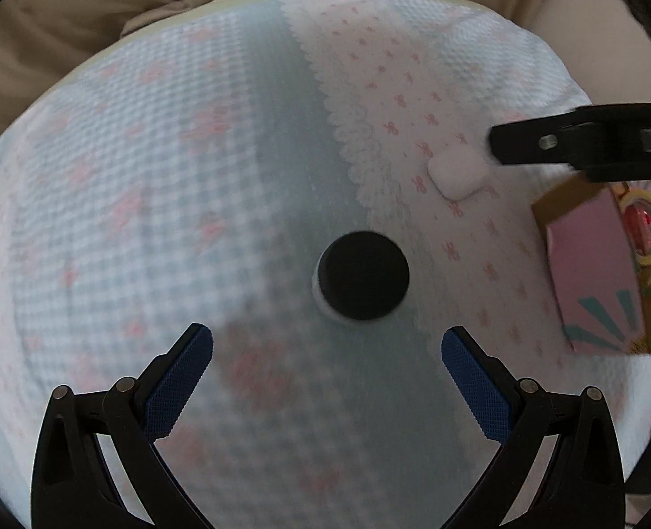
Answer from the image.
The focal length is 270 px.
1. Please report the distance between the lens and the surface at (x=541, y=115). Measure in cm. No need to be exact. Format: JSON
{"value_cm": 24}
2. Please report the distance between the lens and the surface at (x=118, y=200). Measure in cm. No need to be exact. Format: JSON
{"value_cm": 19}
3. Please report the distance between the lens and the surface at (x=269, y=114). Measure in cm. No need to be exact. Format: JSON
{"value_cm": 22}
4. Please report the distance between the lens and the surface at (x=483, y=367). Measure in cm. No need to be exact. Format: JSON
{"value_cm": 7}
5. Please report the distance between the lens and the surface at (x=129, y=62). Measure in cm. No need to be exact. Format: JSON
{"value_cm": 24}
